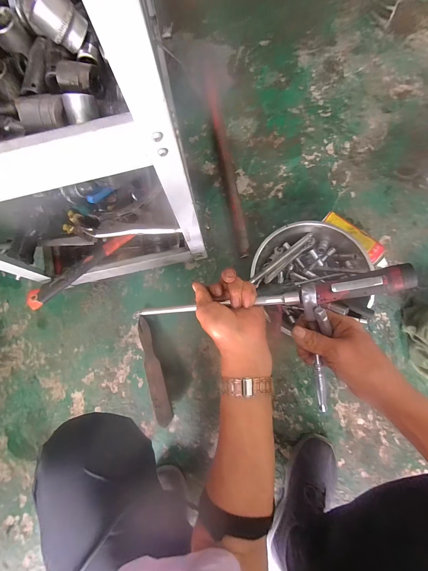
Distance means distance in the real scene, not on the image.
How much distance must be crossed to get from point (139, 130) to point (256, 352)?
254 mm

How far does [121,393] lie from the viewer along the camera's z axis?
2.079 feet

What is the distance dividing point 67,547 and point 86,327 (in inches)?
17.95

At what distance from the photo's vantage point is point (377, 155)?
2.311 ft

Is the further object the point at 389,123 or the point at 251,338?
the point at 389,123

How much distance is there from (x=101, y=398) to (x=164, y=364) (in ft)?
0.59

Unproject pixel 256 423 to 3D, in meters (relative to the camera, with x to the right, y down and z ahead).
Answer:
(0.047, 0.152, 0.279)

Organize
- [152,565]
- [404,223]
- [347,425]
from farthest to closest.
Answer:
[404,223]
[347,425]
[152,565]

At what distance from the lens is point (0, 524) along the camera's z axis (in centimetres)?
60.2

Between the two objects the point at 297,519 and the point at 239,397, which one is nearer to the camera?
the point at 239,397

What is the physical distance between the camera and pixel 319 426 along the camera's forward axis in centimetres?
59.7

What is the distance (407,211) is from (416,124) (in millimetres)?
244

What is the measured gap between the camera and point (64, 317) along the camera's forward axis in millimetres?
674

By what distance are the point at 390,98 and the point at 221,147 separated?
512mm

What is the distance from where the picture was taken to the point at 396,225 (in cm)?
66.2

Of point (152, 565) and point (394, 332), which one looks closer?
point (152, 565)

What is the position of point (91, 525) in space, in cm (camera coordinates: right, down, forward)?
(-14.0, 27.6, 29.2)

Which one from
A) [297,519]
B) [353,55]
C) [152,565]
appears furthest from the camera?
[353,55]

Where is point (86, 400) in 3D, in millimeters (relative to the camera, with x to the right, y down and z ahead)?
(-318, 286, 634)

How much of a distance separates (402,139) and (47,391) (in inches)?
45.16

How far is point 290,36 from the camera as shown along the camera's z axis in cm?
78.8

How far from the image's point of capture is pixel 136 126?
8.82 inches

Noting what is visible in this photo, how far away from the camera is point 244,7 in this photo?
2.676ft
